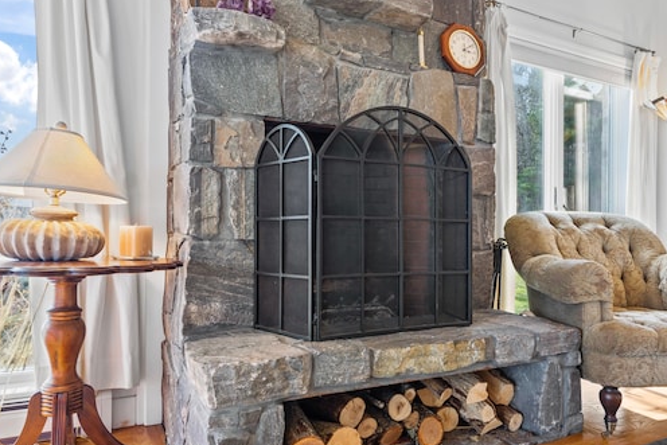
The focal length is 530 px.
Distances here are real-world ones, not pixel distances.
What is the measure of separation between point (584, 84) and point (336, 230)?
8.93 feet

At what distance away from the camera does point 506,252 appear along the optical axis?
3.01 metres

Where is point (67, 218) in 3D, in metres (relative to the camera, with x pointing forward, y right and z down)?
(1.77, -0.85, -0.01)

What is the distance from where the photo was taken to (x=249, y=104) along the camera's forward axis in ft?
6.45

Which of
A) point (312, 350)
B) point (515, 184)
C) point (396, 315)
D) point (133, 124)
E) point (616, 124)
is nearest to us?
point (312, 350)

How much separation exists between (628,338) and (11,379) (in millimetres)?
2360

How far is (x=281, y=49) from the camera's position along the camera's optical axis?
78.7 inches

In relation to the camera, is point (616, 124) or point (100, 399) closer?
point (100, 399)

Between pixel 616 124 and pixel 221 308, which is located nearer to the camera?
pixel 221 308

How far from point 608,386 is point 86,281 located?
2.05m

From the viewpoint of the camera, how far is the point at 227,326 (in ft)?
6.31

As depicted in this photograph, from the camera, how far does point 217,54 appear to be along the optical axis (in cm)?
192

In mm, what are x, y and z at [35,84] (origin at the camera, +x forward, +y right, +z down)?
(2200, -1178, -548)

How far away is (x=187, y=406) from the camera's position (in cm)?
171

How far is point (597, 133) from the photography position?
3759 mm

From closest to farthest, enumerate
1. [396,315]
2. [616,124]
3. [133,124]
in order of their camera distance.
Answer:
[396,315], [133,124], [616,124]

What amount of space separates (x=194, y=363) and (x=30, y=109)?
1.36 m

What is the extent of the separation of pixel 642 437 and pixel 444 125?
4.94 ft

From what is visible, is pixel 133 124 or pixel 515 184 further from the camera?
pixel 515 184

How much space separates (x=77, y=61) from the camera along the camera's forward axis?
2.10 meters

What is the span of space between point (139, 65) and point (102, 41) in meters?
0.16

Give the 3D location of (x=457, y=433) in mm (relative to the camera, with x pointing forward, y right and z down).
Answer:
(2006, 482, 818)

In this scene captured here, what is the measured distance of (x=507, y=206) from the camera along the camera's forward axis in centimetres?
304
